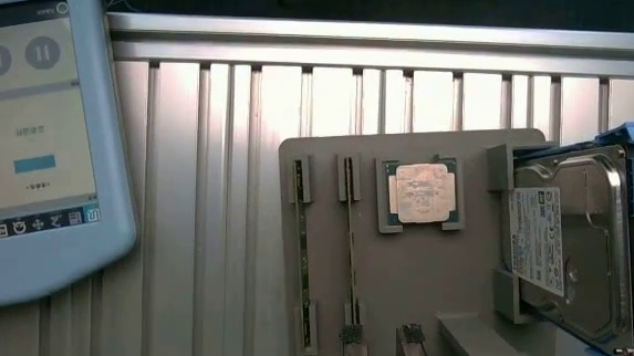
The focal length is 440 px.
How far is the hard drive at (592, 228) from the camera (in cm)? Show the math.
True size ≈ 10.3 cm
Edges: (590, 344), (594, 142)
Size in pixels = sqrt((594 - 590)^2 + (344 - 142)^2) = 202 px
Distance = focal length * true size / size in pixels = 440 * 10.3 / 202 = 22.4 cm
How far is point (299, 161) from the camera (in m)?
0.312
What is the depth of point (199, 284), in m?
0.338
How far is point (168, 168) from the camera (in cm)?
33.8
